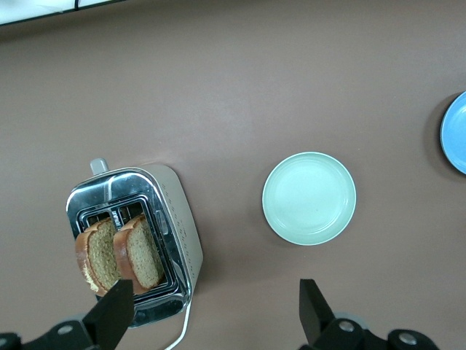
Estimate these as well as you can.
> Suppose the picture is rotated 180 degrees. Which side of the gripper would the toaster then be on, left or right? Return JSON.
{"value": "right"}
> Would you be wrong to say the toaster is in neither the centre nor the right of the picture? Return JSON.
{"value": "no"}
